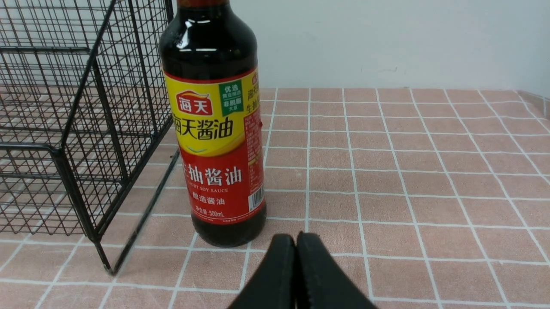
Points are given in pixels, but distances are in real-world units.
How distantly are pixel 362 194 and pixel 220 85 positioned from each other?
0.689 ft

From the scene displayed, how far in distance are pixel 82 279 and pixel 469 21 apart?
553 mm

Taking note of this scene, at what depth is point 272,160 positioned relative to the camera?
0.447 meters

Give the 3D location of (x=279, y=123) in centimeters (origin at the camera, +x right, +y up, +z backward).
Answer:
(-0.5, 5.0, -51.6)

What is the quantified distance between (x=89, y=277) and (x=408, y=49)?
19.34 inches

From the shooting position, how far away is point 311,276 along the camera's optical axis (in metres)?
0.088

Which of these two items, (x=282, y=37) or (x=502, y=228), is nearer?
(x=502, y=228)

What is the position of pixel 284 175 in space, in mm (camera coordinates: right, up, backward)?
(1, -15, -425)

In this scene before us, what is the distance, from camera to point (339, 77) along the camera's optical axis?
0.596 m

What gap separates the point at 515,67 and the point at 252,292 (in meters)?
0.624

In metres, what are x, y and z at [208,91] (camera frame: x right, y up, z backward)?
(-0.047, 0.044, -0.245)

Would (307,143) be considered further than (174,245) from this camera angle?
Yes

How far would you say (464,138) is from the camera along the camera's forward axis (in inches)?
19.00

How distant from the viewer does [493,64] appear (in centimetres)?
57.2

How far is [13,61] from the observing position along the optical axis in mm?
609

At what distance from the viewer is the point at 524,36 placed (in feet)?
1.787

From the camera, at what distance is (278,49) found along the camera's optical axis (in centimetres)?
57.3

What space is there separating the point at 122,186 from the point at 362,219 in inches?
8.65

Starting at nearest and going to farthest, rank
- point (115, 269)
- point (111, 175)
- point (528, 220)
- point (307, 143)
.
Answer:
point (115, 269), point (528, 220), point (111, 175), point (307, 143)

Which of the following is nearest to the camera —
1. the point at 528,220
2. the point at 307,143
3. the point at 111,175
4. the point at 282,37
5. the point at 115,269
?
the point at 115,269

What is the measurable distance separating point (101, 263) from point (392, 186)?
283 millimetres

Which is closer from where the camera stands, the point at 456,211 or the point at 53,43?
the point at 456,211

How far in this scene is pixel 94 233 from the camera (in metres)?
0.290
